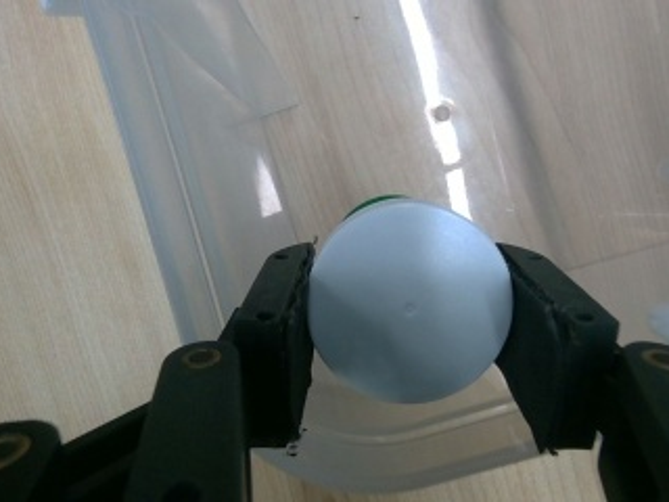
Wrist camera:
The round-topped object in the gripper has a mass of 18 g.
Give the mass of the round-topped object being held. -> The round-topped object has a mass of 18 g.
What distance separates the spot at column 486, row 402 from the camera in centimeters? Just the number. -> 18.1
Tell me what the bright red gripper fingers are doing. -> The fingers are black, not red; they're gripping a pale round-topped object.
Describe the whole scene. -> A black two-fingered gripper is holding an object with a round, pale top. Beneath it is a clear plastic container resting on a light wood-grain surface. Bright reflections show on the clear plastic.
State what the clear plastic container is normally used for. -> It is normally used for storing or carrying things.
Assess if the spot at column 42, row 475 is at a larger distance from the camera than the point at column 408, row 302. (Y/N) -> N
